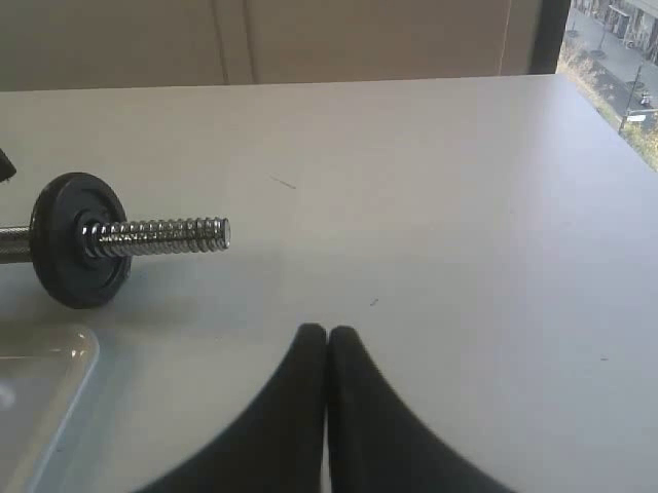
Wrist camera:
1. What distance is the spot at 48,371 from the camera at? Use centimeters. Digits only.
31.8
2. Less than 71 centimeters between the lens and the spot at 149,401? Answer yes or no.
yes
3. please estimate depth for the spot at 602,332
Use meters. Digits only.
0.310
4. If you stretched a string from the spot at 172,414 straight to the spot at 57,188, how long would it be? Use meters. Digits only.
0.152
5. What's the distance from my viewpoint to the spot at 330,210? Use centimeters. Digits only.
44.2
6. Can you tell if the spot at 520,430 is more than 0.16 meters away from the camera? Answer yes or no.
yes
